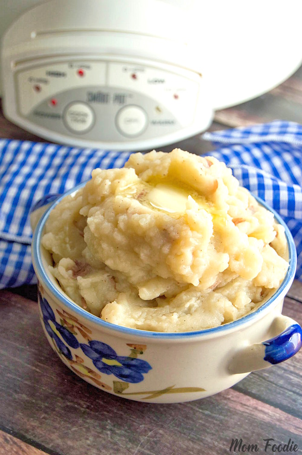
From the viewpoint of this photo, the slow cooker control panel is 547mm away.
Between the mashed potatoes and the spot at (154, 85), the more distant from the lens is the spot at (154, 85).
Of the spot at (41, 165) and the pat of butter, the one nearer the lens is the pat of butter.
